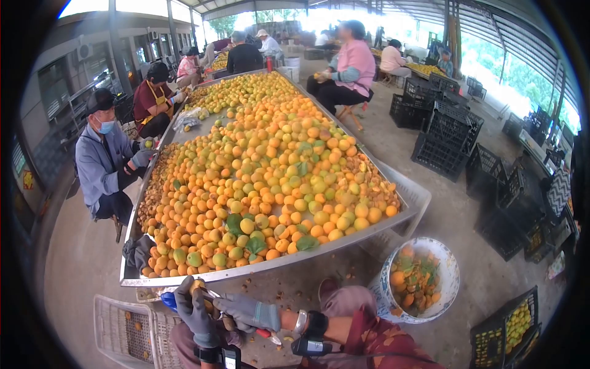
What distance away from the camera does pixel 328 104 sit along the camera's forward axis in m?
1.428

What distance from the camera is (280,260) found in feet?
1.482

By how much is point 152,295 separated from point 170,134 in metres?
1.032

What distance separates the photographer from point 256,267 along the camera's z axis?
43.8cm

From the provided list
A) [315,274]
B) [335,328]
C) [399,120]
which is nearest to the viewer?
[335,328]

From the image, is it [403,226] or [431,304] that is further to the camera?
[403,226]

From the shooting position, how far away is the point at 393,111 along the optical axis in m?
1.922

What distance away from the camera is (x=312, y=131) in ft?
2.427

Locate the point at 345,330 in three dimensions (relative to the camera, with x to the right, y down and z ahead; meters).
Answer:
(0.086, 0.282, 0.255)

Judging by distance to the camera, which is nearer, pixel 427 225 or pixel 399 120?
pixel 427 225

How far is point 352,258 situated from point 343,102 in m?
1.252

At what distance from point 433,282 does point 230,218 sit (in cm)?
76.1

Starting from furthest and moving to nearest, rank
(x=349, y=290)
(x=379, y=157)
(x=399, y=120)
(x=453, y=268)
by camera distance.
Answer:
(x=399, y=120)
(x=379, y=157)
(x=453, y=268)
(x=349, y=290)

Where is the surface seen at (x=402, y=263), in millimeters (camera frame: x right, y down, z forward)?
(362, 297, 538)

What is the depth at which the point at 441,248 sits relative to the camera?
20.67 inches

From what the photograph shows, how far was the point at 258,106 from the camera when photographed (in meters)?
1.133

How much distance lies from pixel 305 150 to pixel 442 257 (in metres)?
0.700

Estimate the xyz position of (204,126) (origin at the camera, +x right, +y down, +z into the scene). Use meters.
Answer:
(-0.644, -0.348, 1.147)

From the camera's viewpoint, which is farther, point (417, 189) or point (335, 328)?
point (417, 189)

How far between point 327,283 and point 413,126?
5.896ft

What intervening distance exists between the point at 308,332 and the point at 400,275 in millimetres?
406

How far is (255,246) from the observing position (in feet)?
1.601

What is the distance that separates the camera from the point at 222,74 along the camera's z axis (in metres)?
2.235
